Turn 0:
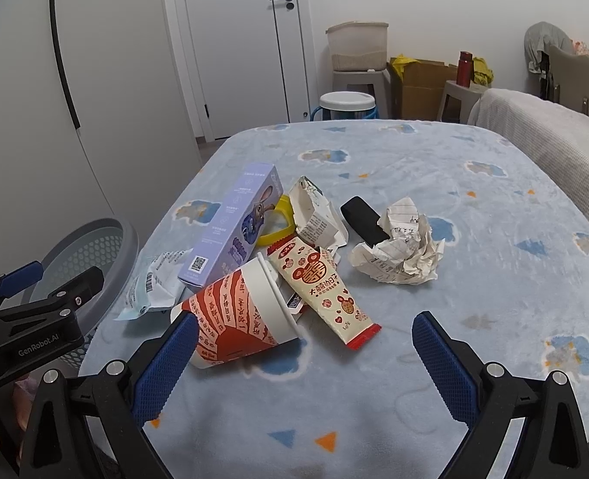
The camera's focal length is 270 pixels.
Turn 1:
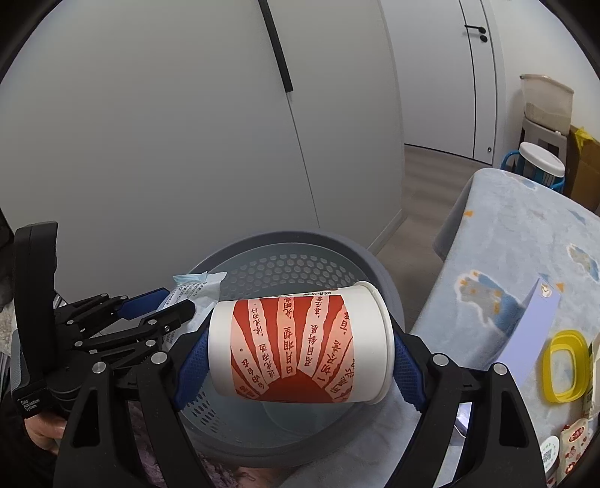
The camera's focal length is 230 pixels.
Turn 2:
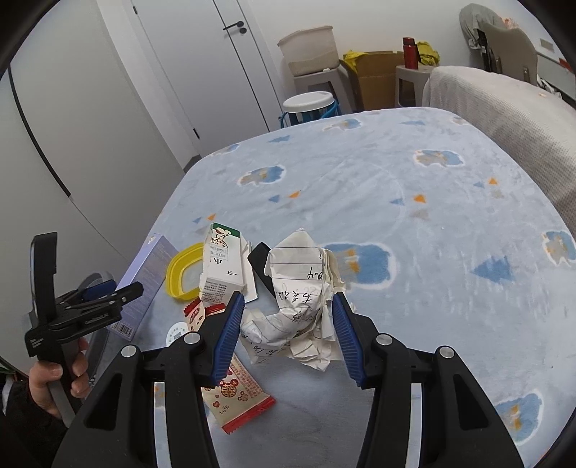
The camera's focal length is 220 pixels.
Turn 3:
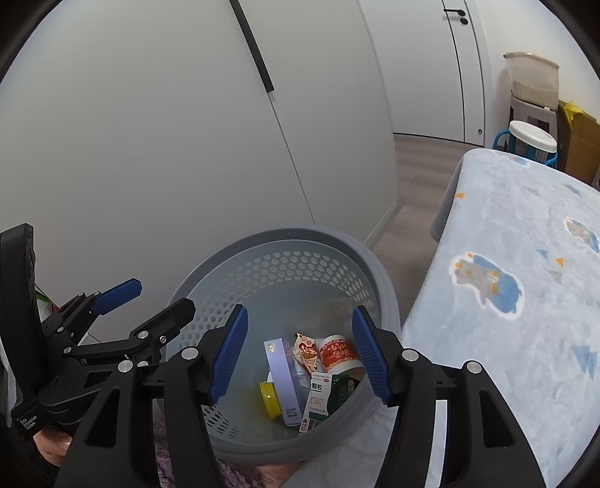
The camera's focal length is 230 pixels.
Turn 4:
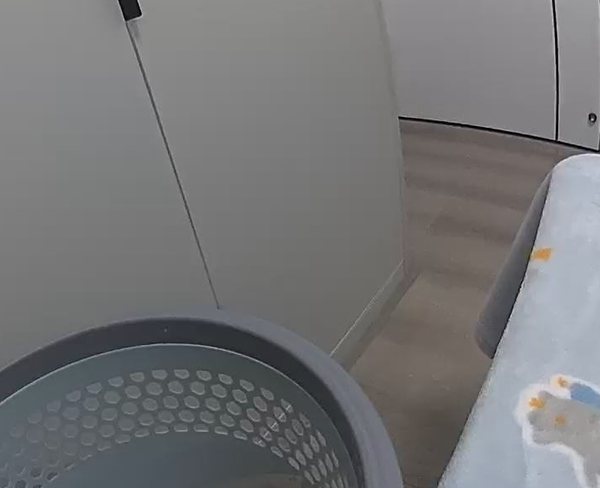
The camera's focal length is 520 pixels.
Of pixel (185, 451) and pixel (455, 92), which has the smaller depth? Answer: Pixel (185, 451).
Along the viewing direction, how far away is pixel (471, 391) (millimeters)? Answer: Around 801 mm.
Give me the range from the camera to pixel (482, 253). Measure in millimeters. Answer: Around 1139 mm.
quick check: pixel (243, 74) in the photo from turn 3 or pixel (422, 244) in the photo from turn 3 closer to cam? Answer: Pixel (243, 74) in the photo from turn 3.
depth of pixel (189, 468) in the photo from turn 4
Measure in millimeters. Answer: Around 322 mm.
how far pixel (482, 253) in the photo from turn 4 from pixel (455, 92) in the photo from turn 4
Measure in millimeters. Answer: Around 847 mm.
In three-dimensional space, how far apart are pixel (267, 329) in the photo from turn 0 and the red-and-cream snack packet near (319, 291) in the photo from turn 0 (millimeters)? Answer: Around 54 mm.
